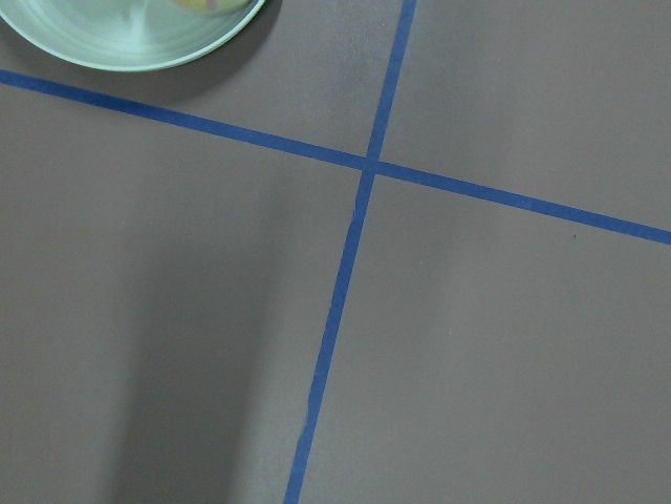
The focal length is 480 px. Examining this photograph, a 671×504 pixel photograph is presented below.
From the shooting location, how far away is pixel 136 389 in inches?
13.76

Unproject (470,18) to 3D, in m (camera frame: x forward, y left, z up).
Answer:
(0.375, -0.104, 0.180)

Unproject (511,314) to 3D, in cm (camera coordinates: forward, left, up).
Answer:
(36.3, -13.2, -4.8)

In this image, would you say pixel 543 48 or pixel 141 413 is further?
pixel 543 48

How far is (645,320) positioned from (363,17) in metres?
0.316

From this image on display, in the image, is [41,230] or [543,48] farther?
[543,48]

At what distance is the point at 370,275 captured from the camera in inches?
14.21

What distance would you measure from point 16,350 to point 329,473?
0.798ft

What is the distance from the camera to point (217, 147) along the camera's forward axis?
361 millimetres

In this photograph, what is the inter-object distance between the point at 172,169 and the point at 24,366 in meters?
0.177

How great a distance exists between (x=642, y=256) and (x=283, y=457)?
310 millimetres

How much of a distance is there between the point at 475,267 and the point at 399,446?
144 millimetres

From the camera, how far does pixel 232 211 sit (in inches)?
14.14

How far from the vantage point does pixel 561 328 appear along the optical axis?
0.364 meters

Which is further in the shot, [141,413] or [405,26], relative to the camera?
[405,26]

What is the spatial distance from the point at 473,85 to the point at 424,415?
0.252 meters

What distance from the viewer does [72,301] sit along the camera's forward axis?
351 millimetres

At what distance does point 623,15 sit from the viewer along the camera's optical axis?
14.95 inches

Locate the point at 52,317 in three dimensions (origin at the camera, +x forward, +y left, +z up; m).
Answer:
(0.350, 0.205, -0.049)

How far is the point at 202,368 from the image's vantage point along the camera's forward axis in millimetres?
352

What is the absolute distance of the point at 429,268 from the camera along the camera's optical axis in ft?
1.190
